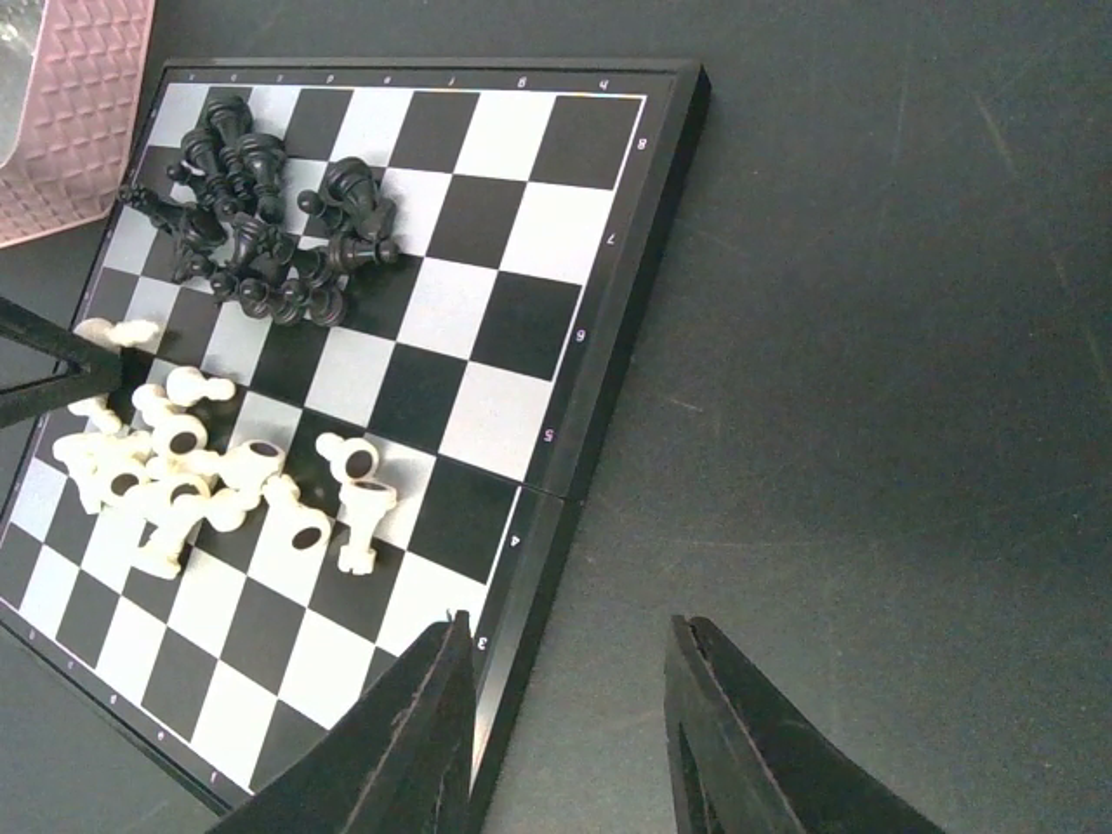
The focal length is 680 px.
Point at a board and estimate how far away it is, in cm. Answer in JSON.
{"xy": [476, 357], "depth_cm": 22.1}
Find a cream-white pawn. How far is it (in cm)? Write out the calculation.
Position in the image: (369, 499)
Endpoints: (365, 574), (369, 482)
Size in pixels = √((369 − 365)² + (574 − 482)²) = 92 px
Actual size ≈ 2.9 cm
Depth = focal length × actual size / size in pixels = 680 × 2.9 / 92 = 21.4 cm
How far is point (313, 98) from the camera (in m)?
0.28
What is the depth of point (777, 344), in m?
0.20
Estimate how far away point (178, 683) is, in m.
0.25
